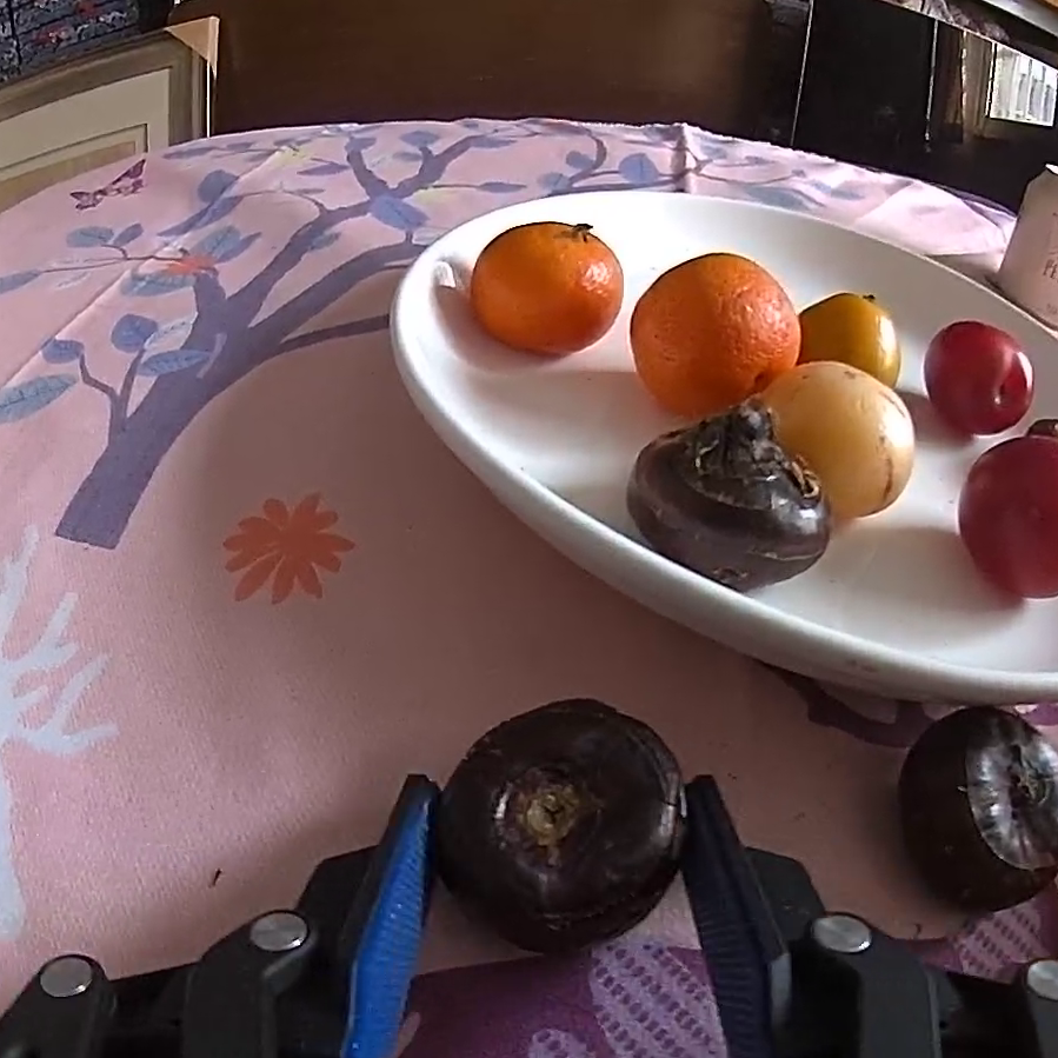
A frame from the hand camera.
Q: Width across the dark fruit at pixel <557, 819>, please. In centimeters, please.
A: 3.8 cm
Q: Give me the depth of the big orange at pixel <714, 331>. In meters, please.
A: 0.168 m
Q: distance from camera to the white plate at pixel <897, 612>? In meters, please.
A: 0.157 m
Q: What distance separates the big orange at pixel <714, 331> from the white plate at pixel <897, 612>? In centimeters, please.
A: 8.2 cm
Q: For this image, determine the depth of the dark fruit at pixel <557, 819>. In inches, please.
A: 4.3 in
